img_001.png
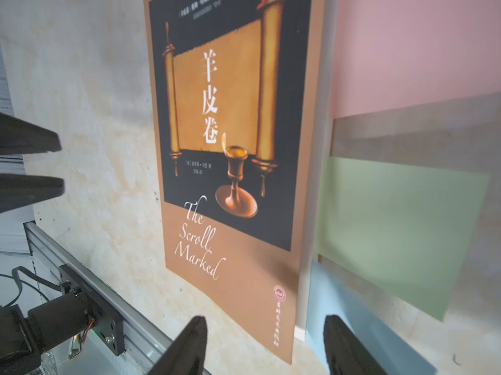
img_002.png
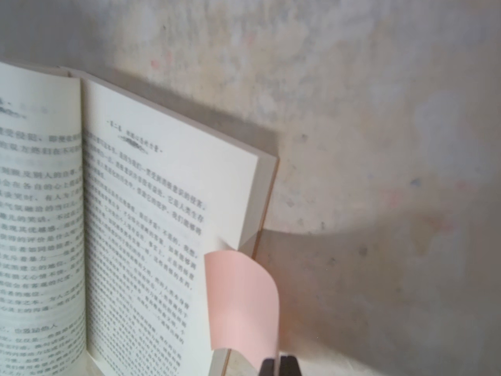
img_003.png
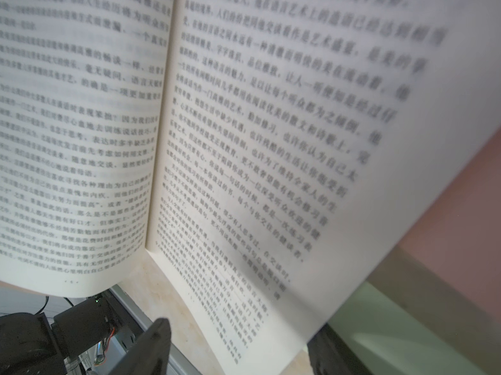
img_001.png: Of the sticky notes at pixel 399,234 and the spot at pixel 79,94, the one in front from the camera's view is the sticky notes at pixel 399,234.
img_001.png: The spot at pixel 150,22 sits 0.160 m from the camera.
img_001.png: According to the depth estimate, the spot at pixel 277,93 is 0.106 m from the camera.
